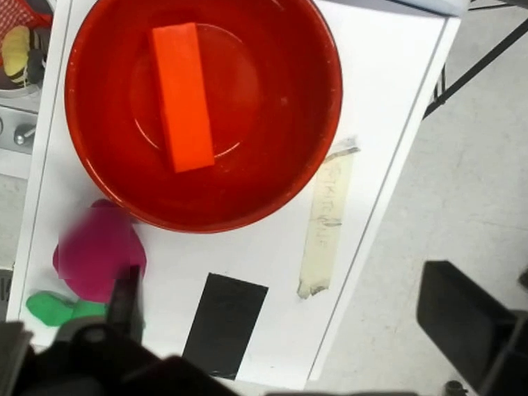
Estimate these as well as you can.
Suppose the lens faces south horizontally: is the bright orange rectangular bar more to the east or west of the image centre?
east
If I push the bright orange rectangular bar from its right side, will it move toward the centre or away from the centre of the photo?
away from the centre
